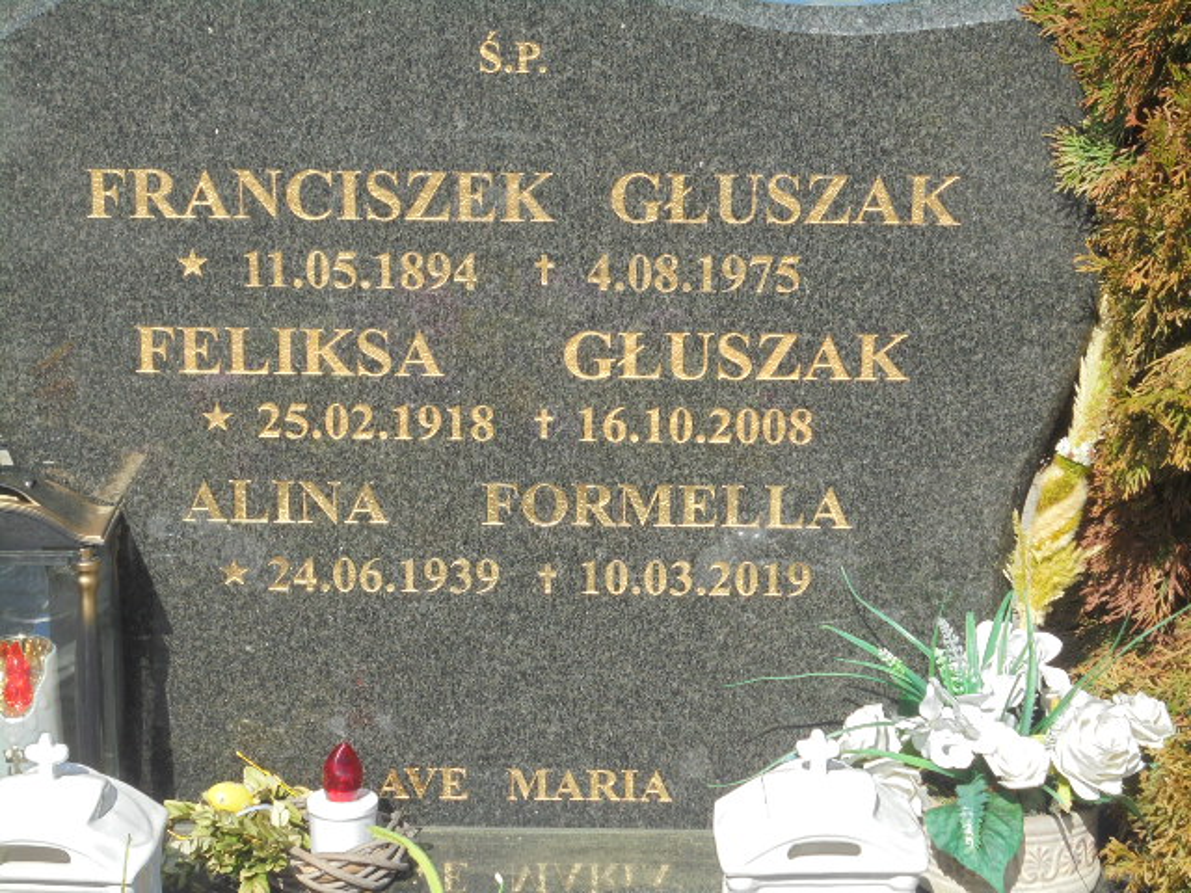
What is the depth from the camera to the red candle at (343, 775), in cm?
224.0
